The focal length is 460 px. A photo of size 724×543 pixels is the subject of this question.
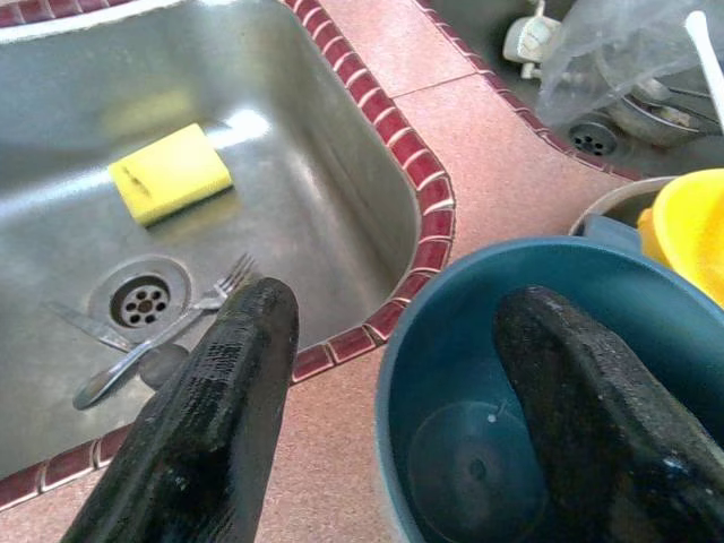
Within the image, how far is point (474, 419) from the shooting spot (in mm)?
175

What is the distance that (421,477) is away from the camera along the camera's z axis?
16.7 cm

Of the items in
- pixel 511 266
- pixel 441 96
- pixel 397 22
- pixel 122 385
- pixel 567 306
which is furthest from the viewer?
pixel 122 385

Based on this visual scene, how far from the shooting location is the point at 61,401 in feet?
1.15

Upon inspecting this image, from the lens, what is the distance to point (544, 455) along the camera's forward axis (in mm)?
81

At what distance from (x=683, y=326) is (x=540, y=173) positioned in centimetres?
15.4

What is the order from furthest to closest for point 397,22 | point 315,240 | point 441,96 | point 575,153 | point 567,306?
point 315,240 > point 397,22 > point 441,96 > point 575,153 > point 567,306

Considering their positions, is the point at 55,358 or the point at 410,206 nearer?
the point at 410,206

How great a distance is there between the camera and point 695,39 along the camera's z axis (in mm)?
180

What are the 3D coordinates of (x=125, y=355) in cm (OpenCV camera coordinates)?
(-19.4, 7.1, 36.8)

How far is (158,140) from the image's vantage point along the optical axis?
444mm

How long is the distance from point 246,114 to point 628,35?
0.38 metres

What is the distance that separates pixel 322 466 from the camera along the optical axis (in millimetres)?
170

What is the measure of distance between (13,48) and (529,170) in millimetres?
371

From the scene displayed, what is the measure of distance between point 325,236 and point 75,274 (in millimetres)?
227

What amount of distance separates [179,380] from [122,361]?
345mm

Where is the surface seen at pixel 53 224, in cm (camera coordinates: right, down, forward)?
(-29.4, -4.2, 42.9)

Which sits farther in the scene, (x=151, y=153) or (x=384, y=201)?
(x=151, y=153)

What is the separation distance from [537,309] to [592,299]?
0.04 m

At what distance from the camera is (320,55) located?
0.32 m

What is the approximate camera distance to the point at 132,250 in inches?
16.42

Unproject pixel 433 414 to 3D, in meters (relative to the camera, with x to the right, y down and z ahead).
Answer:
(0.027, 0.056, 0.175)
